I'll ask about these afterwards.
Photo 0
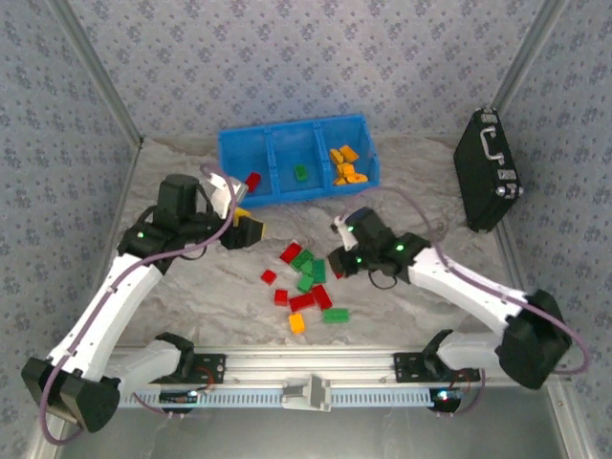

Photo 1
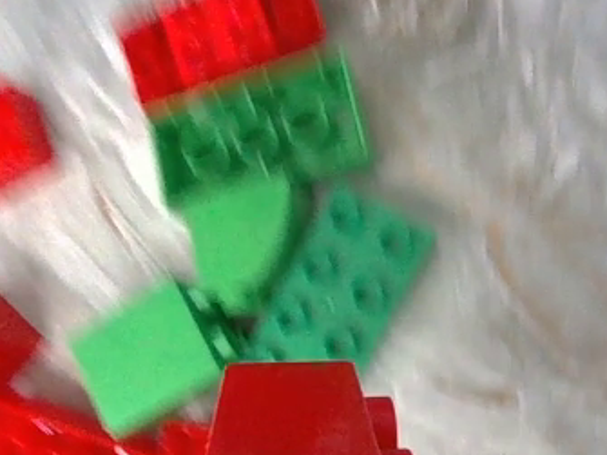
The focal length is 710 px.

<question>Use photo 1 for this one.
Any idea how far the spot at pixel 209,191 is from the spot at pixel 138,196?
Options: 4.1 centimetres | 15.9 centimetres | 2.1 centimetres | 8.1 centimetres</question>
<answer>4.1 centimetres</answer>
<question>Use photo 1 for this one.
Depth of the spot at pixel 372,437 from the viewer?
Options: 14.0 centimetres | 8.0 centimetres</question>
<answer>8.0 centimetres</answer>
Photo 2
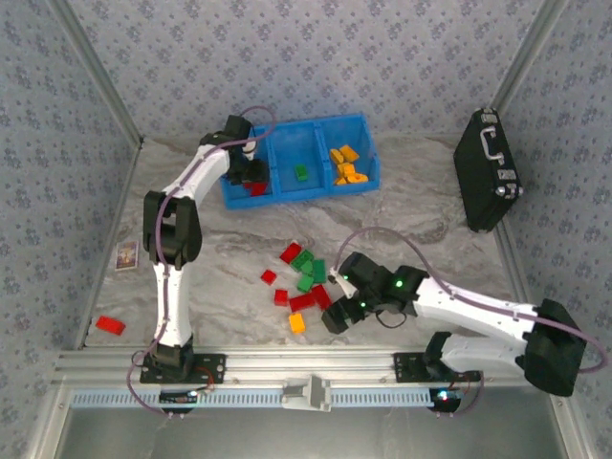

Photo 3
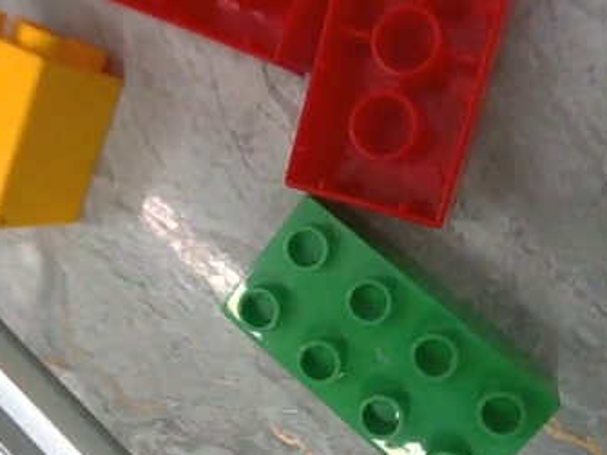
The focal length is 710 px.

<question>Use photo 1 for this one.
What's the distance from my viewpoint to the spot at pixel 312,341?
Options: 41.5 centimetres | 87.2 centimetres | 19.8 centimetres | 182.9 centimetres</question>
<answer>19.8 centimetres</answer>
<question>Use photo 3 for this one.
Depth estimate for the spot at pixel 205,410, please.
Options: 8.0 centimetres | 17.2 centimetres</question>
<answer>17.2 centimetres</answer>
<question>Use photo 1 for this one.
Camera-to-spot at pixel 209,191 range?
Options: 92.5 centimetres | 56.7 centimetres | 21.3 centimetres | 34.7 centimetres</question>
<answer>21.3 centimetres</answer>
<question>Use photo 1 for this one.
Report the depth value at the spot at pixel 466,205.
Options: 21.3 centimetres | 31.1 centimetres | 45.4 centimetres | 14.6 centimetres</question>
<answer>21.3 centimetres</answer>
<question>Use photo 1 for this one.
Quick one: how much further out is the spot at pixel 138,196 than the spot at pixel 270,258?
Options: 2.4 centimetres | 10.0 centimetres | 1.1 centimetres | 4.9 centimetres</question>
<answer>4.9 centimetres</answer>
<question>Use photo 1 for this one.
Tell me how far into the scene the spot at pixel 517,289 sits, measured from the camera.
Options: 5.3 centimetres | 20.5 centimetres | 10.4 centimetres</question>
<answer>20.5 centimetres</answer>
